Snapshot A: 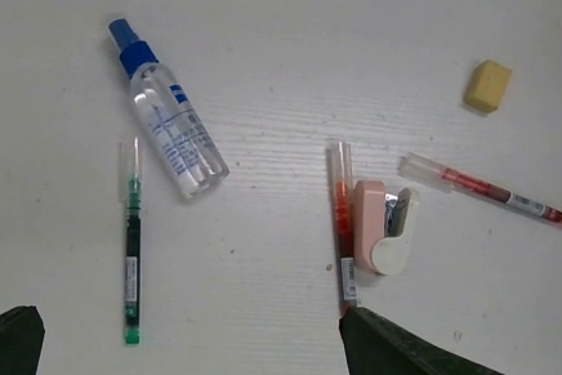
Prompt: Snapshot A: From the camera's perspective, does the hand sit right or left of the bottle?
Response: Right.

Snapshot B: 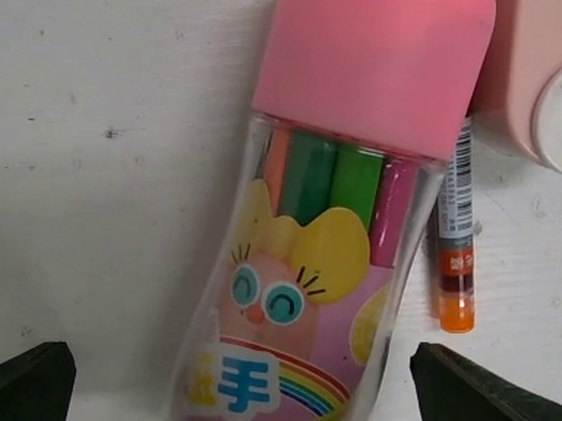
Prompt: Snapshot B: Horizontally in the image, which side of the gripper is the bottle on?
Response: Right.

